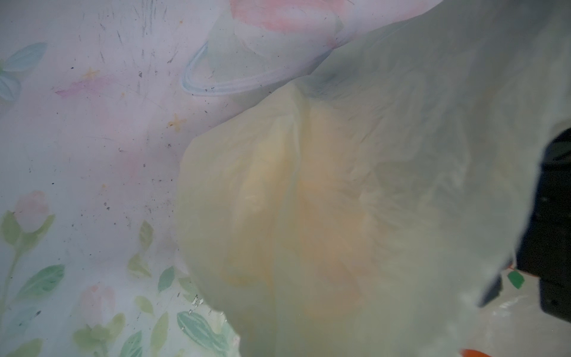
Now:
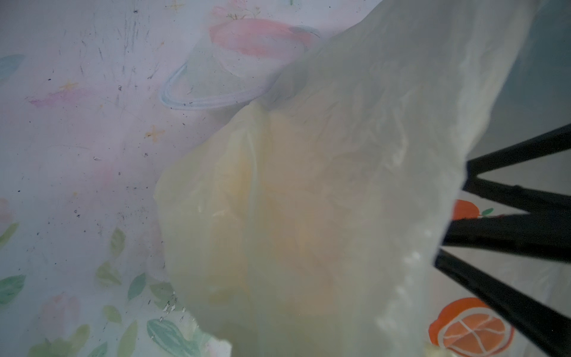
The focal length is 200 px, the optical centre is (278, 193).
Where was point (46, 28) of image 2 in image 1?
[65, 12]
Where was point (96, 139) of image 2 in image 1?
[120, 130]
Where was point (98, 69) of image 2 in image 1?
[118, 55]
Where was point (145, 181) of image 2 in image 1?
[170, 173]
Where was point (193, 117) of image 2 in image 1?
[215, 103]
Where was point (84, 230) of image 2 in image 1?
[114, 222]
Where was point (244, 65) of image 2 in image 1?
[268, 42]
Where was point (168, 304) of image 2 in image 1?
[196, 298]
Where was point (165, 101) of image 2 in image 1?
[186, 87]
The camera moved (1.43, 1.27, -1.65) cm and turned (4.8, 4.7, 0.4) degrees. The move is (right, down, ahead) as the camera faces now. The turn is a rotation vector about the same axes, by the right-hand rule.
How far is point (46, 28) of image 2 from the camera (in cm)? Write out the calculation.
In image 1: (65, 12)
Lens distortion: small, but non-square pixels can throw off triangulation
Depth by eye ≈ 28.7 cm
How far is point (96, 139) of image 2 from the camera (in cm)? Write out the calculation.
In image 1: (120, 130)
Lens distortion: small
With the camera's turn undone = (120, 130) rotated by (-4.8, -4.7, -0.4) degrees = (95, 145)
Shift in y = 145 - 139 = 6 px, too small to triangulate
Depth by eye ≈ 25.7 cm
